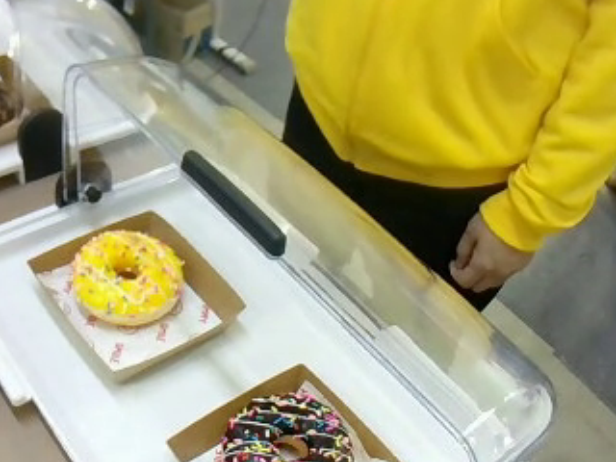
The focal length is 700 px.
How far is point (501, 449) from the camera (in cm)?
35.0
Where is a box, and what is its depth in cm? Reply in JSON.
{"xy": [126, 353], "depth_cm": 55.2}
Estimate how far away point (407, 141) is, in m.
0.642
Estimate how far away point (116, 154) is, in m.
0.708
